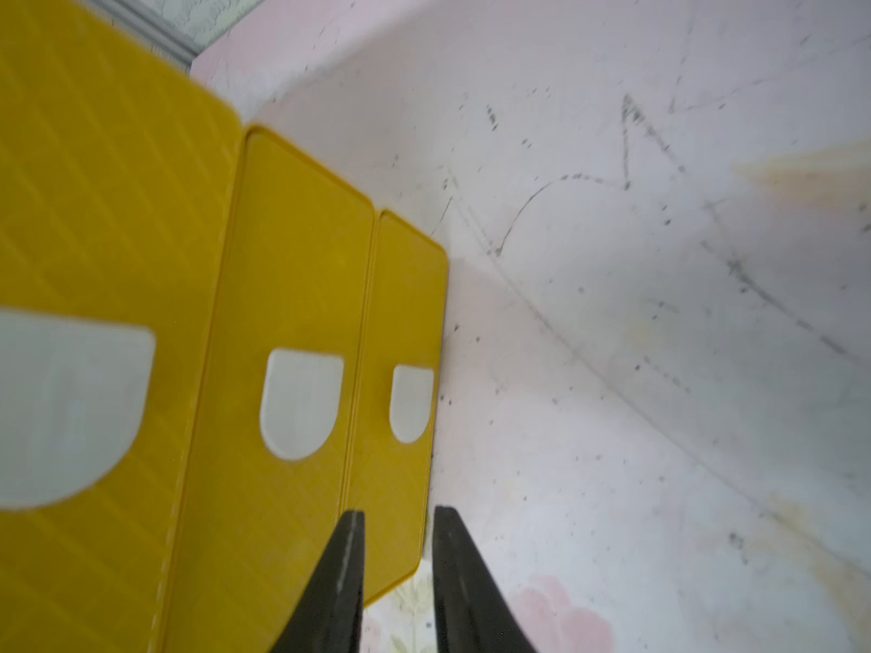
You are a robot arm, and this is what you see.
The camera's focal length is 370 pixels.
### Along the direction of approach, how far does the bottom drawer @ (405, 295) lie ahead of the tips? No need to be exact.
13 centimeters.

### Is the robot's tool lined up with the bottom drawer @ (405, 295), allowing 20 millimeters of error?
Yes.

